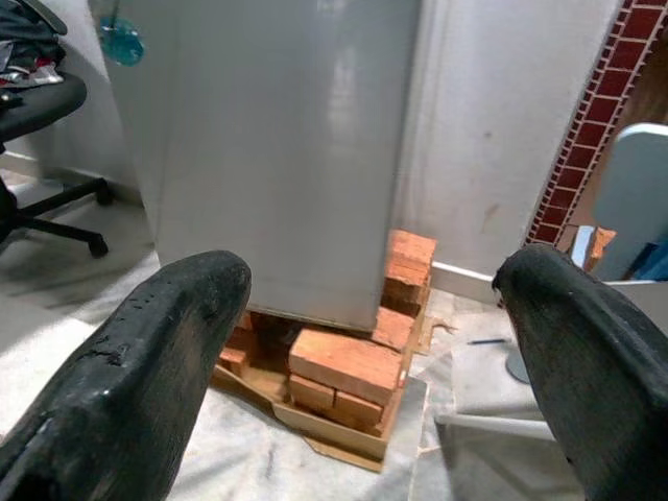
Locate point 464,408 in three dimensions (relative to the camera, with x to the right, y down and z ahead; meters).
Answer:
(0.283, 0.348, 0.894)

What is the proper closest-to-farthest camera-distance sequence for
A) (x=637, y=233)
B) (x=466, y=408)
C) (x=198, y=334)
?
(x=198, y=334) < (x=637, y=233) < (x=466, y=408)

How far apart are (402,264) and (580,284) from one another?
891mm

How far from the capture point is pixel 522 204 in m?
0.95

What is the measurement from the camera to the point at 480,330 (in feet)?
3.46

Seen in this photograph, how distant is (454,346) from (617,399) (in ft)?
3.32

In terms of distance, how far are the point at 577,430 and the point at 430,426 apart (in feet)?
2.87

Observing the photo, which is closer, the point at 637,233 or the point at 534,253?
the point at 534,253

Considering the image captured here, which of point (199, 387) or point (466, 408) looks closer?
point (199, 387)

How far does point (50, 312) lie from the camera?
3.481ft

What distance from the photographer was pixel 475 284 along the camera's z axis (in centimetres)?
110.3

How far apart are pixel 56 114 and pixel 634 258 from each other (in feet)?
4.15

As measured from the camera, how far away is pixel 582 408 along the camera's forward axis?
0.07 m

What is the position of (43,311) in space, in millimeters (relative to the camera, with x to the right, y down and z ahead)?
(-725, 169, 1064)

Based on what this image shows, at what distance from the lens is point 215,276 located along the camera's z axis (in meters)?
0.09

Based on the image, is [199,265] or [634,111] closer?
[199,265]

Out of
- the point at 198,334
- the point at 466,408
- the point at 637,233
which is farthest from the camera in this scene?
the point at 466,408

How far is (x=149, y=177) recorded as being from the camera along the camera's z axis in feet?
2.29

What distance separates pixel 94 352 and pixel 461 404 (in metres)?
0.95

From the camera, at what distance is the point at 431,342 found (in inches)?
40.21

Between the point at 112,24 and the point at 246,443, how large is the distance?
73.8 centimetres

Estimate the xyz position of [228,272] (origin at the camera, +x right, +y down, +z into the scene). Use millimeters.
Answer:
(-23, 6, 92)

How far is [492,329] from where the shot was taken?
1054mm
